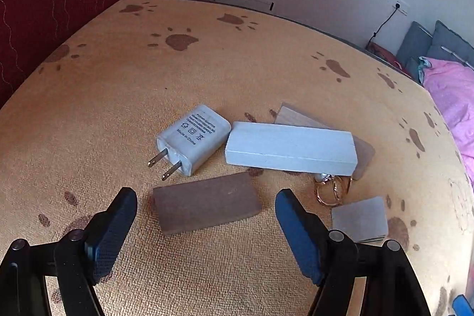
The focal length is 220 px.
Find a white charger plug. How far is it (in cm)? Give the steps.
Position in the image: (191, 137)
Endpoints: (170, 126), (204, 160)
Span in the image = sqrt((204 - 170)**2 + (160 - 126)**2) = 48 px
Actual span ~ 3.1 cm
Distance = focal length * actual span / span in the image = 220 * 3.1 / 48 = 14.2 cm
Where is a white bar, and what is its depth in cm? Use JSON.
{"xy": [291, 148], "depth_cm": 13.5}
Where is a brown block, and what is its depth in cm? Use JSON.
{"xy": [206, 202], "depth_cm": 12.0}
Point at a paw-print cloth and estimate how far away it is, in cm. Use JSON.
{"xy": [97, 121], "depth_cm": 16.2}
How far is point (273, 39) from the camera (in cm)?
28.4
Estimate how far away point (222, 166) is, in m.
0.151
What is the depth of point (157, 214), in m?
0.114
